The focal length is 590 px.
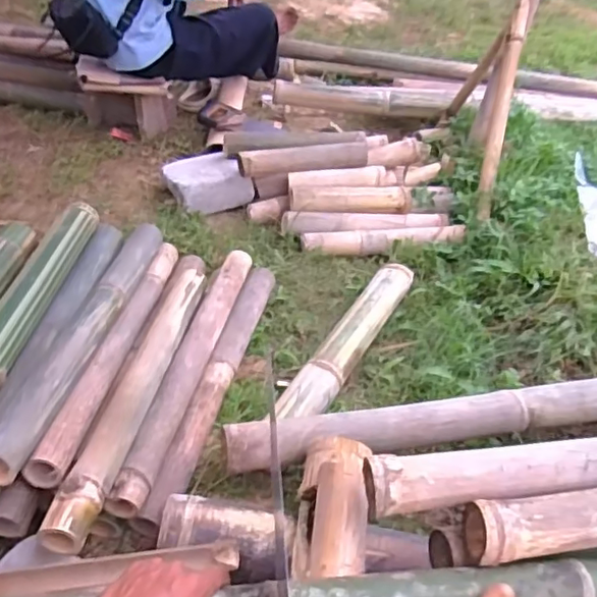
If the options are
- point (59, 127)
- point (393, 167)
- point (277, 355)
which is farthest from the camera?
point (59, 127)

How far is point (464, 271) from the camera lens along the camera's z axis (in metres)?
1.394

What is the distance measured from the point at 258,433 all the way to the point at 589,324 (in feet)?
2.474

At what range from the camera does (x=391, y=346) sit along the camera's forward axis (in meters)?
1.219

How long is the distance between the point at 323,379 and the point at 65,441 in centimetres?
43.1

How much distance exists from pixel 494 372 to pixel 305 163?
71.9 cm

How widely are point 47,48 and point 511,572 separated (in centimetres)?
177.7

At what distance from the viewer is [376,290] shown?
127.4 centimetres

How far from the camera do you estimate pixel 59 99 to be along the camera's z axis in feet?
6.441

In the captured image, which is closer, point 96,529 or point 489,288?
point 96,529

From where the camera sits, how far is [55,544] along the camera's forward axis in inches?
27.26

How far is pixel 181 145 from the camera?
6.122 ft

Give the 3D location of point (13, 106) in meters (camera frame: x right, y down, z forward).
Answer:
(-0.934, -0.630, 1.932)

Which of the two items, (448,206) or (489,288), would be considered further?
(448,206)

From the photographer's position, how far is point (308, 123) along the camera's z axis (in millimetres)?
2248

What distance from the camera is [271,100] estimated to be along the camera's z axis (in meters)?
2.252

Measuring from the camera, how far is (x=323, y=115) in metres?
2.306

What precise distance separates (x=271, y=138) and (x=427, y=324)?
72.1 cm

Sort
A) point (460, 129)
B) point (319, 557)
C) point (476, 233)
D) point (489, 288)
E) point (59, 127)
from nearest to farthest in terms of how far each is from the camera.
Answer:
1. point (319, 557)
2. point (489, 288)
3. point (476, 233)
4. point (59, 127)
5. point (460, 129)

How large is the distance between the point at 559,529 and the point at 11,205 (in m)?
1.395

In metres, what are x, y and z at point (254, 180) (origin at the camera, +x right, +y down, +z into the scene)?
(-0.116, -0.309, 1.547)

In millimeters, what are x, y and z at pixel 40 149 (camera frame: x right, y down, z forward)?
(-766, -443, 1748)

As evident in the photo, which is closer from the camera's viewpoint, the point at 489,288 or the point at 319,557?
the point at 319,557
